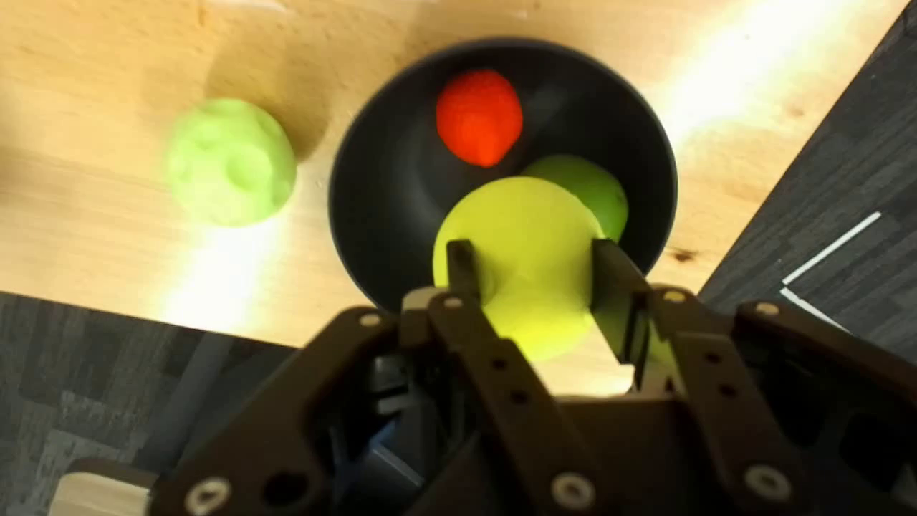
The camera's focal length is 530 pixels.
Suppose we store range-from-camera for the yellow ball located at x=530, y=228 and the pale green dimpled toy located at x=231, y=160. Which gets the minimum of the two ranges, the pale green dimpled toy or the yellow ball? The yellow ball
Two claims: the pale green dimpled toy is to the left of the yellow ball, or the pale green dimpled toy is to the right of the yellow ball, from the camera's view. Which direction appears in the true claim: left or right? Left
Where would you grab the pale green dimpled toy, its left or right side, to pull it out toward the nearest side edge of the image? Left
